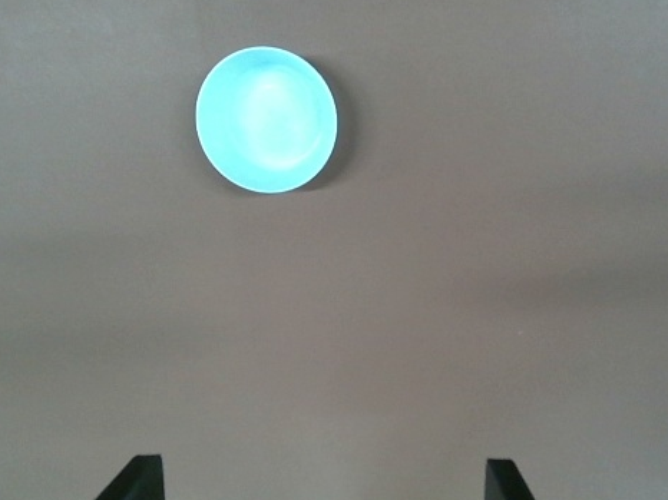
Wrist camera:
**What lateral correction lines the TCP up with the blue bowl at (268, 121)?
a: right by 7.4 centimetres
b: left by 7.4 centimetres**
b

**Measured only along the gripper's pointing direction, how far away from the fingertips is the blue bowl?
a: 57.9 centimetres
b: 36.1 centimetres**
b

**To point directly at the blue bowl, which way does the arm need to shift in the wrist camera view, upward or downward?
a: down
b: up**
b

